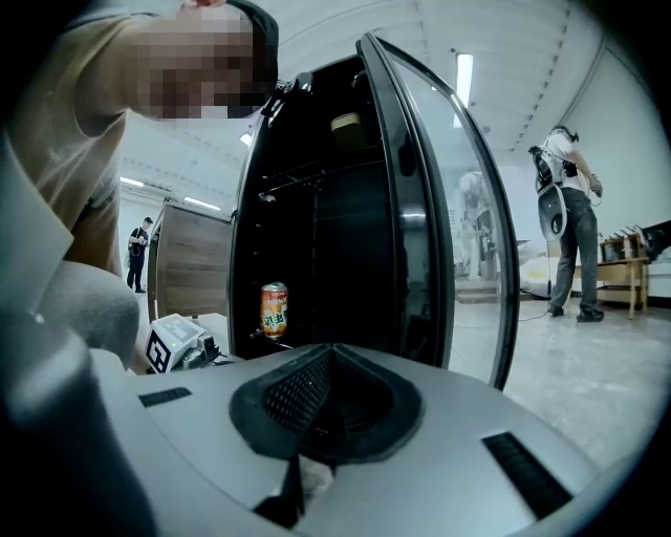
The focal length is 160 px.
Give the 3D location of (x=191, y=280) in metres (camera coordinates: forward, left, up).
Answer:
(0.647, 0.744, -0.082)

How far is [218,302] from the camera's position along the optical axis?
0.778 meters

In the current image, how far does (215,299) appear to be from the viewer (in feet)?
2.498

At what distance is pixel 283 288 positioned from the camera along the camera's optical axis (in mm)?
335

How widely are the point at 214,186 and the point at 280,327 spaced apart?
204.96 inches

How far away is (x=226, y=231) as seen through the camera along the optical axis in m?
0.845

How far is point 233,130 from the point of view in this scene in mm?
2005

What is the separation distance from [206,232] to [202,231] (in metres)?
0.019

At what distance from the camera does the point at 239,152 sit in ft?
8.530

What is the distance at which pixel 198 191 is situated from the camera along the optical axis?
357.0 cm

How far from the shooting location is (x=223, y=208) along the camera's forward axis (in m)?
4.672

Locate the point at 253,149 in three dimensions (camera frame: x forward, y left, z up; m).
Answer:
(0.342, 0.222, 0.310)

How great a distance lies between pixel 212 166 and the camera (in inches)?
109.43

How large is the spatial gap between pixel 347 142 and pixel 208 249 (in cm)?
86.6

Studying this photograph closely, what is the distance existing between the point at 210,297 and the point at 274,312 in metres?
0.707

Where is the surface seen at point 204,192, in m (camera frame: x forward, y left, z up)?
(3.728, 3.947, 2.180)
